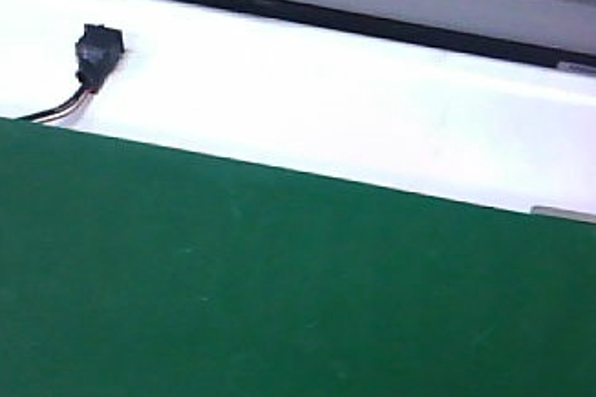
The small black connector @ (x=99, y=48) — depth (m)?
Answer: around 0.493 m
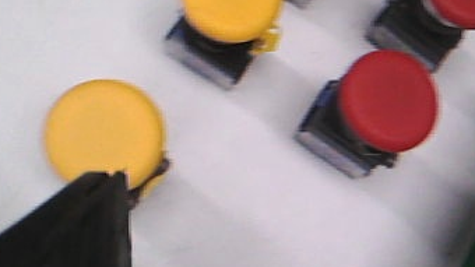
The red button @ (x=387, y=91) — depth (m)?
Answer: around 0.251 m
